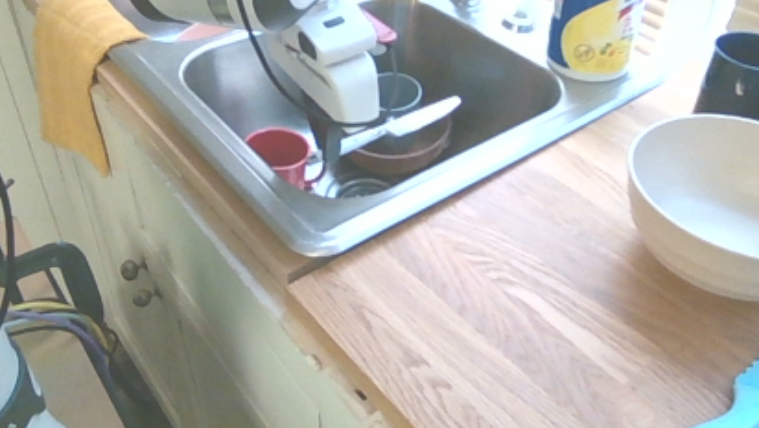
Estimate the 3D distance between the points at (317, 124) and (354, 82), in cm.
13.8
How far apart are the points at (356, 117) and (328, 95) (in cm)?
4.1
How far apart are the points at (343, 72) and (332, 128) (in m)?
0.135
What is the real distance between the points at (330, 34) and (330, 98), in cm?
7.5
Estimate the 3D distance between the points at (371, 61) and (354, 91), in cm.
3.3
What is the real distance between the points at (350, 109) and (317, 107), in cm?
10.1
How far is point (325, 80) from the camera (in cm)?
74.4
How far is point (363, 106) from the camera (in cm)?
72.2
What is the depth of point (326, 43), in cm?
68.9
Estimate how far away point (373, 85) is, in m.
0.719
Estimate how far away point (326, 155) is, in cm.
85.3
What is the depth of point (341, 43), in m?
0.691
